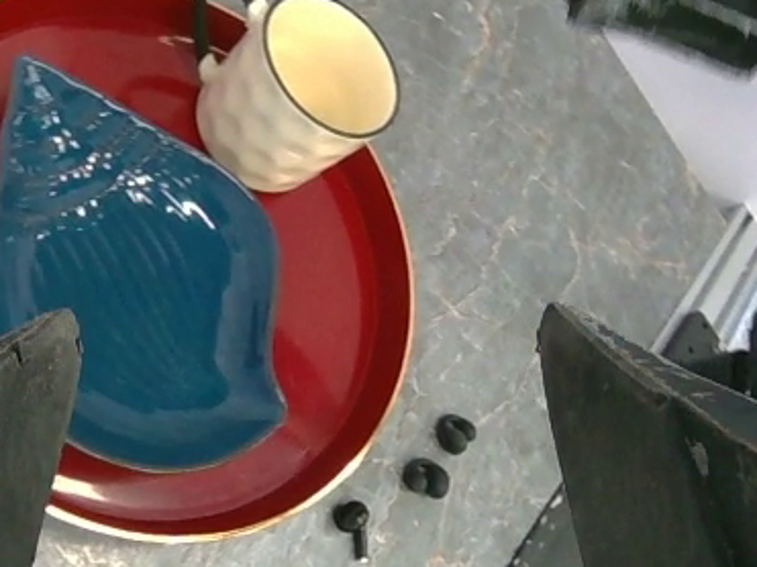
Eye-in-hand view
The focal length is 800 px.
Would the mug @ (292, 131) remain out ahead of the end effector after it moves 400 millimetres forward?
no
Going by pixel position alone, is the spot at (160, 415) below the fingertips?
yes
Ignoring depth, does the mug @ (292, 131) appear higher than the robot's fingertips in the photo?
yes
